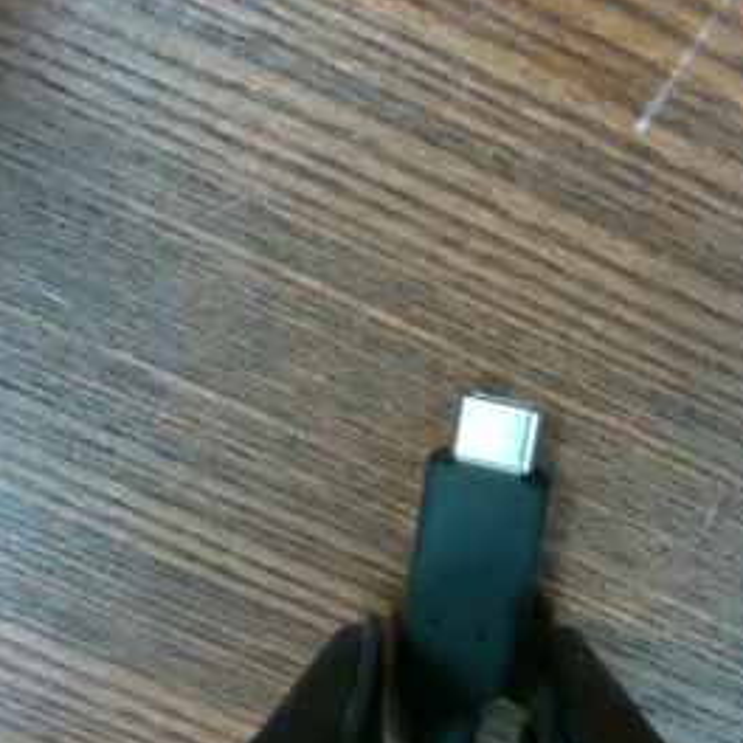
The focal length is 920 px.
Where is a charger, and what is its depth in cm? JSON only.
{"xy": [479, 530], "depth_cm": 9.0}
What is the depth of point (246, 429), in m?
0.092
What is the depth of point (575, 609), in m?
0.096
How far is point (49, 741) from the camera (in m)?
0.100
